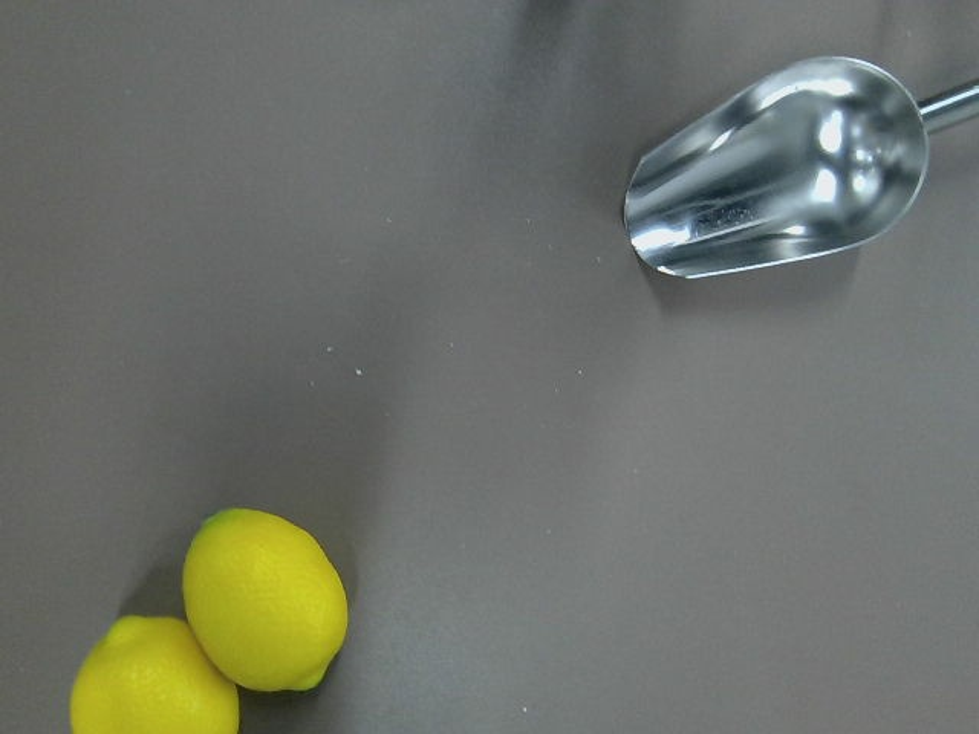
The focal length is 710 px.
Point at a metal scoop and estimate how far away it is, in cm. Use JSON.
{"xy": [779, 170], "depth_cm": 37.6}
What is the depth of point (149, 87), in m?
0.376
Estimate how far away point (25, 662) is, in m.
0.361
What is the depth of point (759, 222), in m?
0.376
